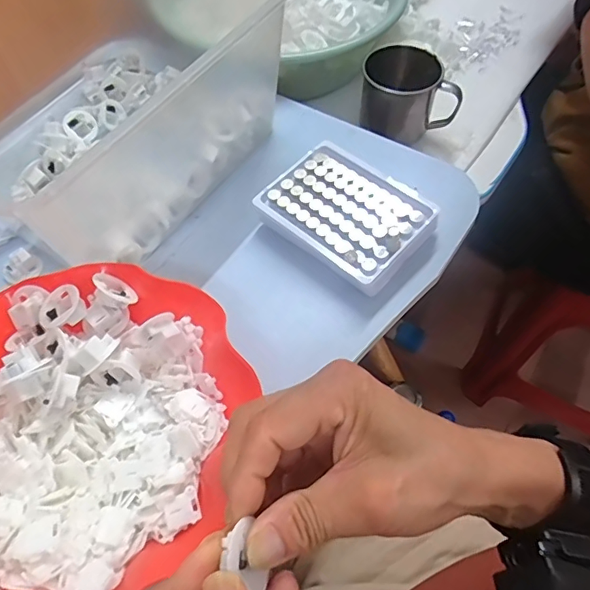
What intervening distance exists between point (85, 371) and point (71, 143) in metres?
0.278

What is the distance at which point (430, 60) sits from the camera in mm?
517

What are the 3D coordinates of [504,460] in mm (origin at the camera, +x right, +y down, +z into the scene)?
(98, 78, 233)

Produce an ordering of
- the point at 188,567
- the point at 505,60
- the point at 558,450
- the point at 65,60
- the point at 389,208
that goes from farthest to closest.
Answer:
the point at 505,60 > the point at 65,60 > the point at 389,208 > the point at 558,450 > the point at 188,567

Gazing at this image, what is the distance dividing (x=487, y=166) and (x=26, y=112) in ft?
1.728

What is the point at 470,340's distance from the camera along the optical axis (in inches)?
49.27

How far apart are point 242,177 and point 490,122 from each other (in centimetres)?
29.7

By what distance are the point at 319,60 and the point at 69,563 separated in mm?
496

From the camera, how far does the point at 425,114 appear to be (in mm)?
537

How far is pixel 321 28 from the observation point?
54.6 cm

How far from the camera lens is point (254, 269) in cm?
43.0

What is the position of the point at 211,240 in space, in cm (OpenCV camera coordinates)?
(-7.5, -4.9, 44.8)

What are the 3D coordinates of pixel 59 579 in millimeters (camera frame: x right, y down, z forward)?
(-126, 152, 266)

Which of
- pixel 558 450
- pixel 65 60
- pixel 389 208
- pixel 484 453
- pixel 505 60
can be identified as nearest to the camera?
pixel 484 453

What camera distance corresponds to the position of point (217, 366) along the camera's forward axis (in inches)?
12.73

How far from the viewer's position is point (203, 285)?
42.7 cm

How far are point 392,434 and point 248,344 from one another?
8.11 inches

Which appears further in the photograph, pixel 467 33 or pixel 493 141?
pixel 467 33

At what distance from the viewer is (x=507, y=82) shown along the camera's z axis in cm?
60.4

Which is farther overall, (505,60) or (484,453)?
(505,60)

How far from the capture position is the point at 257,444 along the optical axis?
0.695ft

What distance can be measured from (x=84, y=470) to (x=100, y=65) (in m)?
0.434

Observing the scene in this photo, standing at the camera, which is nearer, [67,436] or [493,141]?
[67,436]
